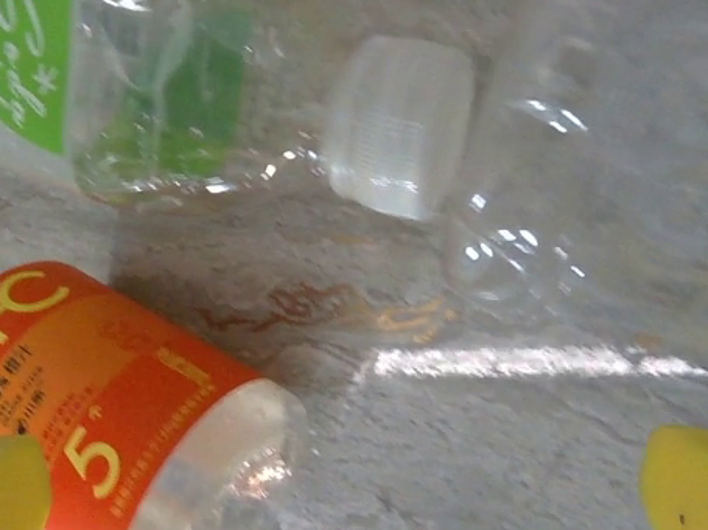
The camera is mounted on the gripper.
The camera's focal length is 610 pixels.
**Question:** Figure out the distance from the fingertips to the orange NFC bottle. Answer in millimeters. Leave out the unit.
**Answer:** 67

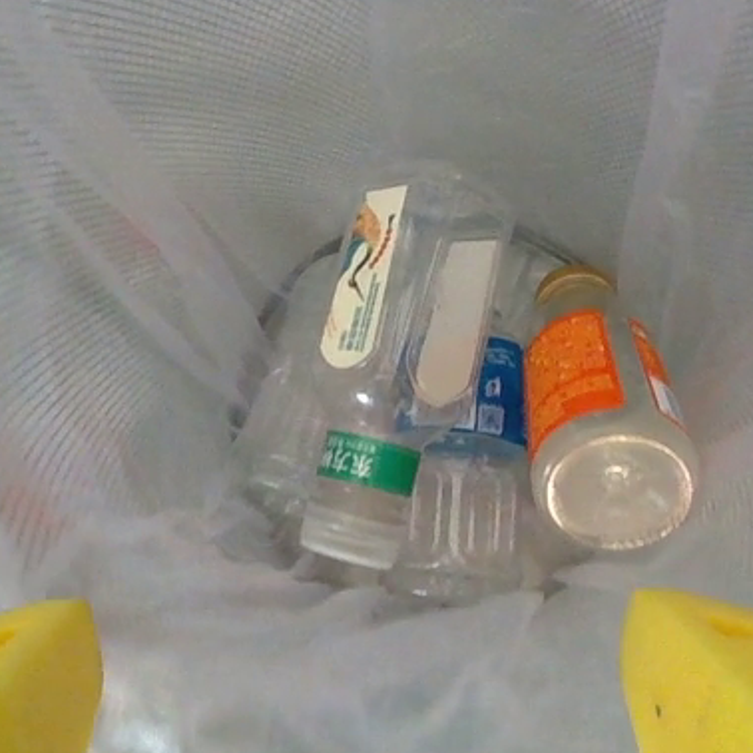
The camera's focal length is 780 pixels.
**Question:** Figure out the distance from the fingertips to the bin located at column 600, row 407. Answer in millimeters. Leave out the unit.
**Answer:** 194

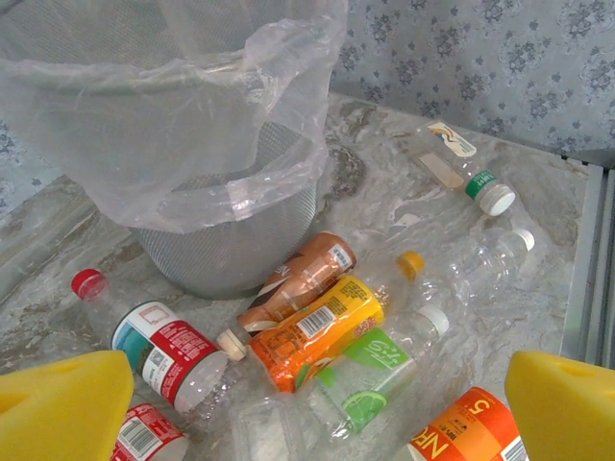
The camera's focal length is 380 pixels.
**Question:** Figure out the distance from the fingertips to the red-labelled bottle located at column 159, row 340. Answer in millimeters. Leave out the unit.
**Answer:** 288

